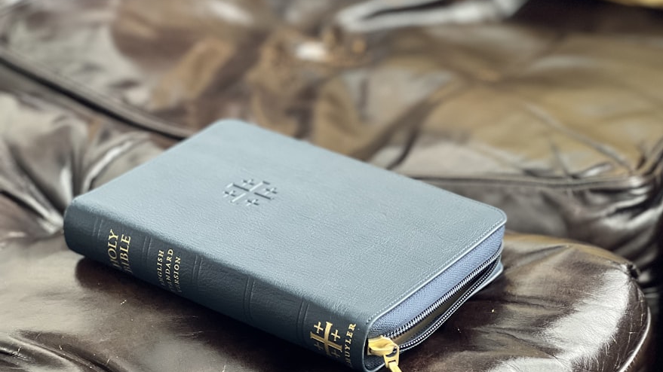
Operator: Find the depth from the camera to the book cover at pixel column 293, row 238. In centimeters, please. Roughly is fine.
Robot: About 73 cm
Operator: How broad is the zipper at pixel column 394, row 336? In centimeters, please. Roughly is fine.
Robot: About 1 cm
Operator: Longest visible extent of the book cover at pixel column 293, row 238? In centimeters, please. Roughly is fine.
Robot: About 22 cm
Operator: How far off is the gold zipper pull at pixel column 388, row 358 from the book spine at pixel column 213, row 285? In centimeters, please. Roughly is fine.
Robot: About 10 cm
